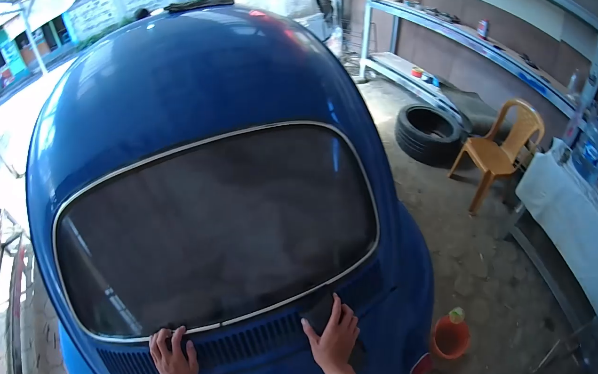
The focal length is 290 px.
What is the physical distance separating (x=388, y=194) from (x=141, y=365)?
0.79 metres

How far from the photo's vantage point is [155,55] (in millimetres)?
1336

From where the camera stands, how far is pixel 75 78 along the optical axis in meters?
0.95

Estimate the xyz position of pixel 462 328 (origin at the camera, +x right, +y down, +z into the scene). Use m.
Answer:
(0.980, 0.760, 1.322)

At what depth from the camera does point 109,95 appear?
991 mm

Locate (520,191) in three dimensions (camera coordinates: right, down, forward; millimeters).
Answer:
(1573, -28, 1596)

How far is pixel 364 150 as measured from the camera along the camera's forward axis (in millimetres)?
808

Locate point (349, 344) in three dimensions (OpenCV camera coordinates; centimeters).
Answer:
(11.5, 32.0, 53.1)

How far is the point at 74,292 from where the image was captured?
0.65 m

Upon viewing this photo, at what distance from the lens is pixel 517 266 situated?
1.56 metres

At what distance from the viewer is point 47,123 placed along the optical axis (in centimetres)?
69.6

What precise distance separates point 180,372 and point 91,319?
479 mm

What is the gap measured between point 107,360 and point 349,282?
0.63 metres

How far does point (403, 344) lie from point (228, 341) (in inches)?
25.05

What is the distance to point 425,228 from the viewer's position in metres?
1.84

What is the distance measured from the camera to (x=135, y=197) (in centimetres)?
69.0

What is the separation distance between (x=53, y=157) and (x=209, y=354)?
0.75 m

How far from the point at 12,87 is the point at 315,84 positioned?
863.2 centimetres
